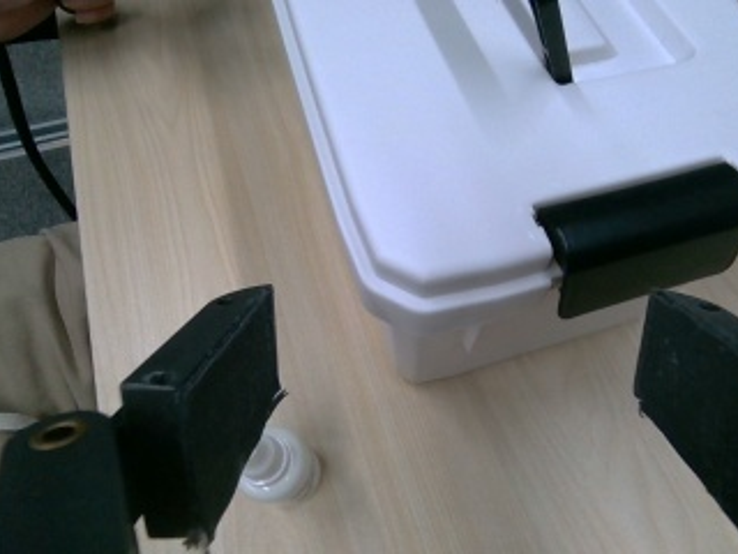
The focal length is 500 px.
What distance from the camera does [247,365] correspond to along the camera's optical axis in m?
0.084

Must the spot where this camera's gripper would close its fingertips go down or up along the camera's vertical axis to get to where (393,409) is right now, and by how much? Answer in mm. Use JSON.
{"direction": "down", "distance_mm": 65}

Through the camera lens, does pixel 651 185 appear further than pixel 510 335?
No

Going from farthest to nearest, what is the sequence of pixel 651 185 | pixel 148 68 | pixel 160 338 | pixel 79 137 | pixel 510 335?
pixel 148 68
pixel 79 137
pixel 160 338
pixel 510 335
pixel 651 185

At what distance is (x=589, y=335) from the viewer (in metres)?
0.280

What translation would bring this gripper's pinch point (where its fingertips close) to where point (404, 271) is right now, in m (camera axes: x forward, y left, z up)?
(0.031, 0.007, 0.008)

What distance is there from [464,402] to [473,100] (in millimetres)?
164

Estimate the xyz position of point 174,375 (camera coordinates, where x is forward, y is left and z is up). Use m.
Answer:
(0.068, 0.026, -0.013)

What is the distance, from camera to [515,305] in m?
0.153

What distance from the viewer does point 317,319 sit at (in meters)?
0.295

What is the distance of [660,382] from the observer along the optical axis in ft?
0.284

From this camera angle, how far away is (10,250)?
40.4cm

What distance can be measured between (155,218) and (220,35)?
170 mm

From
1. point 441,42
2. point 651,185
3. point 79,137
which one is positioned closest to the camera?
point 651,185

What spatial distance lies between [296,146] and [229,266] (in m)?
0.099

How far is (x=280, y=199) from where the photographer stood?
33.3 cm

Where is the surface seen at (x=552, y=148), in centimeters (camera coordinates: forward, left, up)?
(15.7, -5.9, 4.1)

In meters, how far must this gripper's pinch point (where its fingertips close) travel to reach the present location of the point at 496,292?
0.042

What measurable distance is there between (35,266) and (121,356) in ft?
0.529

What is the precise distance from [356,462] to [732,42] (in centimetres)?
24.6

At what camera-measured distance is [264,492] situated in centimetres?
20.5

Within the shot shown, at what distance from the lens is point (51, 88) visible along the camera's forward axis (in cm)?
127.4

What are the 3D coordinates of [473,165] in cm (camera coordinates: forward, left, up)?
(15.5, -3.3, 3.5)

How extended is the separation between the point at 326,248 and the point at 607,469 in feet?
0.660

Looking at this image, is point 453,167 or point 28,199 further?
point 28,199

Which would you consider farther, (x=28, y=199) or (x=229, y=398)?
(x=28, y=199)

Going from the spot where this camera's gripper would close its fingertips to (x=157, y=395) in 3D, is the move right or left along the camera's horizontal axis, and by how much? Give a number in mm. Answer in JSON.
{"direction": "left", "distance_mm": 44}
